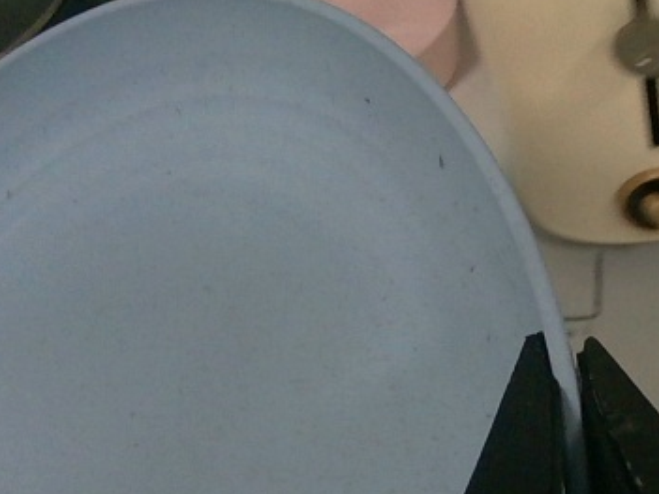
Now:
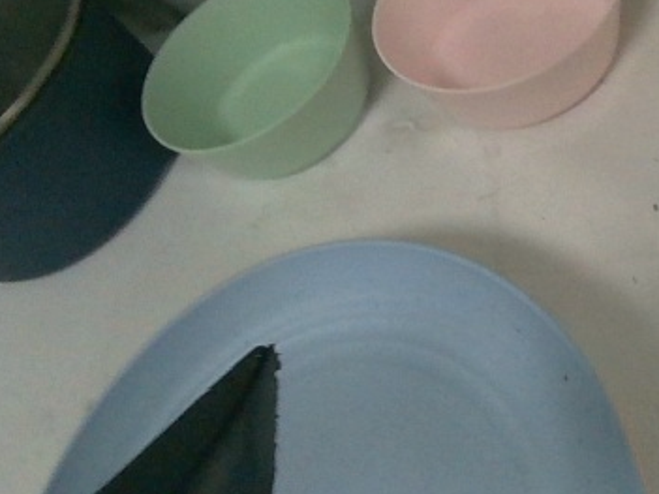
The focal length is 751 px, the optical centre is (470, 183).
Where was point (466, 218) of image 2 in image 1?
hidden
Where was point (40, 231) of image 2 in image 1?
out of view
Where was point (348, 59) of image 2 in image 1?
hidden
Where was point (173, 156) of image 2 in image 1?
hidden
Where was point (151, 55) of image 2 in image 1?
hidden
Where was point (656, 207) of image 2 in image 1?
hidden
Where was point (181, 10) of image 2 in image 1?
hidden
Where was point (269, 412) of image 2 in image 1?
on the gripper
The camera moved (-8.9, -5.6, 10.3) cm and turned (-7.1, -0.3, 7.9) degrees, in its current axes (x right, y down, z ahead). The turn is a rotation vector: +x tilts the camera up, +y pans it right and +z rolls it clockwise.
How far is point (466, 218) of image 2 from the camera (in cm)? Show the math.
Match in image 1: hidden, so can't triangulate
Depth by eye ≈ 32.5 cm
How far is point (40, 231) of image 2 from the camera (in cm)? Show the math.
Match in image 1: out of view, so can't triangulate
Depth by eye ≈ 37.0 cm
